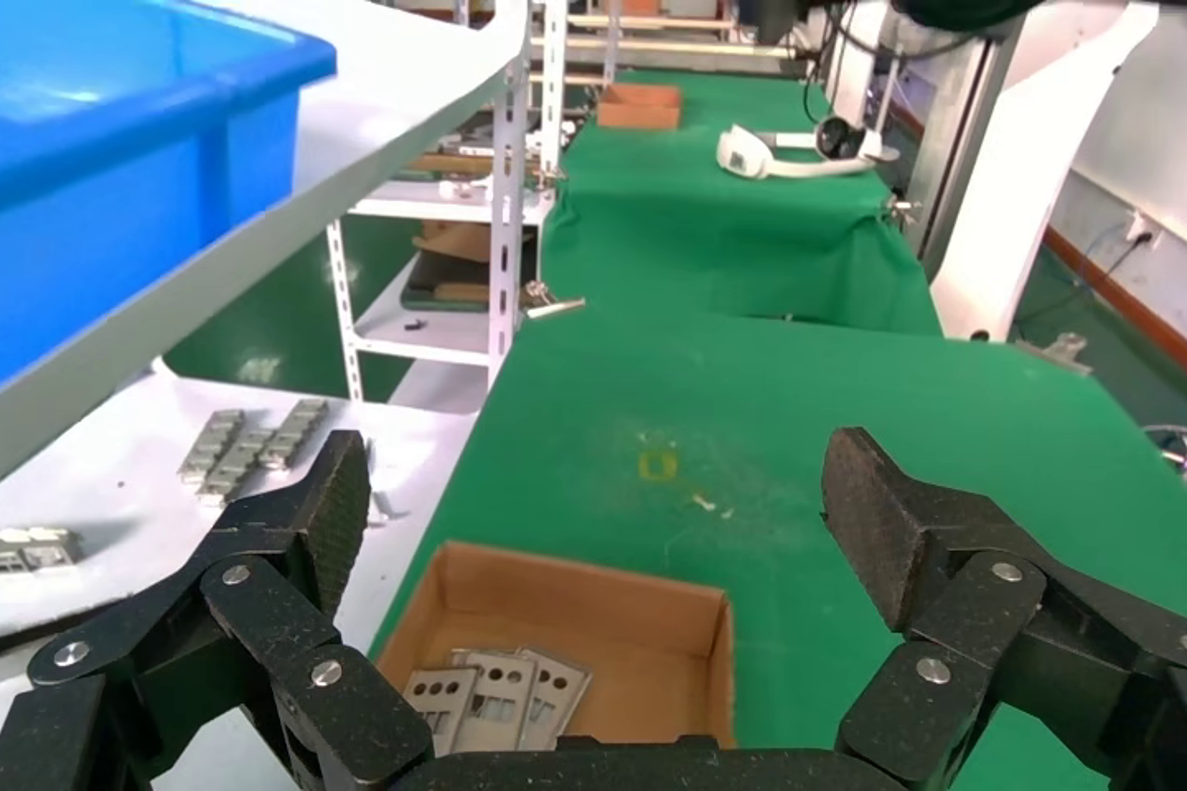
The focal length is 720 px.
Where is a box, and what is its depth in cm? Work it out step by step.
Pixel: (637, 106)
Edge pixels: (600, 106), (680, 106)
Span in pixels = 680 - 600 = 80 px
True span ≈ 17.5 cm
Depth = focal length × true span / span in pixels = 720 × 17.5 / 80 = 157.5 cm
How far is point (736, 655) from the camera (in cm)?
44.4
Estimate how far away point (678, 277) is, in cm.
129.1
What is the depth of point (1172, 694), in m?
0.087
